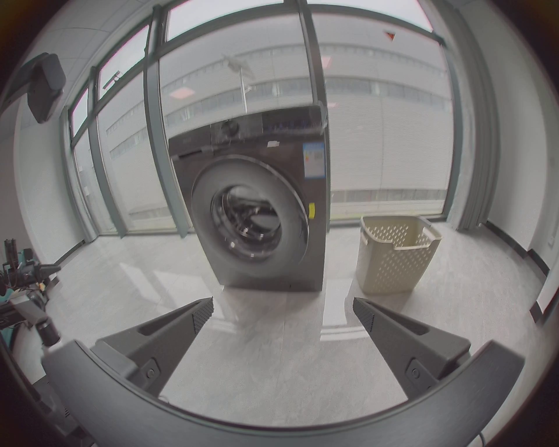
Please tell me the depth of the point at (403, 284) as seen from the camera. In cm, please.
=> 60.3 centimeters.
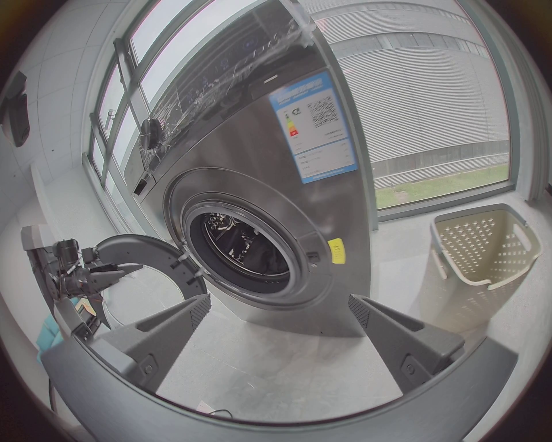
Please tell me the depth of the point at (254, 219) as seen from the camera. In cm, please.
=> 24.7 centimeters.
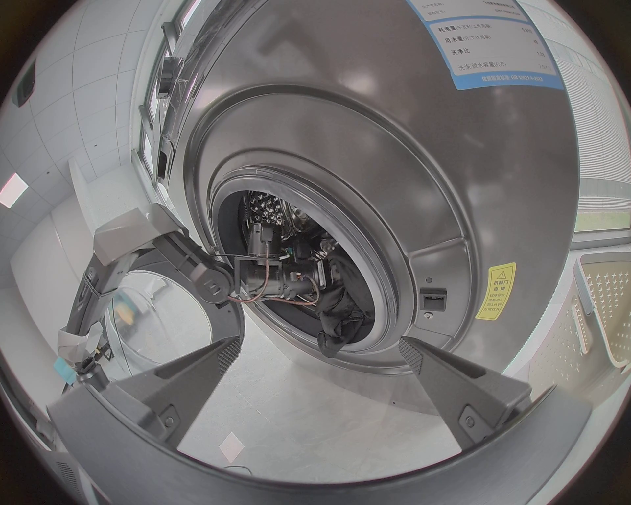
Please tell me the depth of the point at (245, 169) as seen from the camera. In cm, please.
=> 14.6 centimeters.
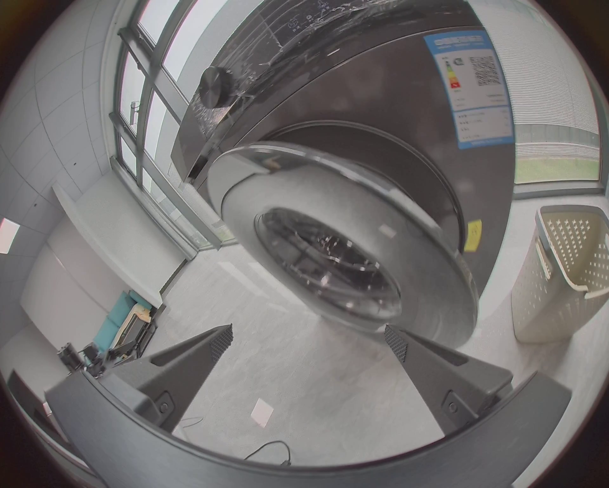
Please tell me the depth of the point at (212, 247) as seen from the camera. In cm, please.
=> 265.9 centimeters.
